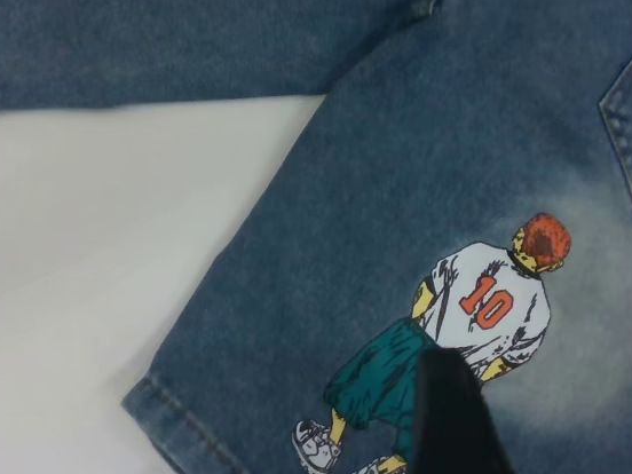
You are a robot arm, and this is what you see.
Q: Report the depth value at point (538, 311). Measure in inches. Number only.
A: 13.5
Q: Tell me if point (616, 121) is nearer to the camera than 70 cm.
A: Yes.
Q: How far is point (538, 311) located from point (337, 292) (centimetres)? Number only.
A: 9.9
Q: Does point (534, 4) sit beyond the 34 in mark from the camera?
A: No.
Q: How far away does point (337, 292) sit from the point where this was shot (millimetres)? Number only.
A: 333
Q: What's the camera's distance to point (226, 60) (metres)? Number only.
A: 0.353
